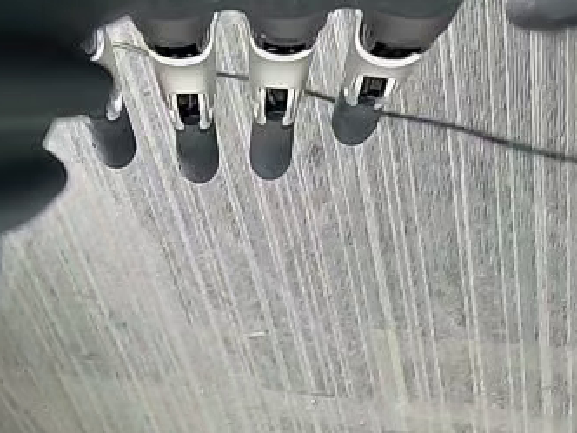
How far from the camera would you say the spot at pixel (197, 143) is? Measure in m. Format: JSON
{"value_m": 0.196}
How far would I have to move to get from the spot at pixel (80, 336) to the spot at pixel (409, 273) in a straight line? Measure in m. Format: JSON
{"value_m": 0.748}
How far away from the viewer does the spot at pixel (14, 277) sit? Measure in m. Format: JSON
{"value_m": 1.149}
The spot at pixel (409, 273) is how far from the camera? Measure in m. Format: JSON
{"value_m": 0.806}
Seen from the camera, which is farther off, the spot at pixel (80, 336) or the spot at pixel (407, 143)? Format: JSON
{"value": "spot at pixel (80, 336)"}
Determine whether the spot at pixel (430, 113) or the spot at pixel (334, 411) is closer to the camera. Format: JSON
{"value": "spot at pixel (430, 113)"}
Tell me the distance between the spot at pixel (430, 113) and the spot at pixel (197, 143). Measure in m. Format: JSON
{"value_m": 0.548}
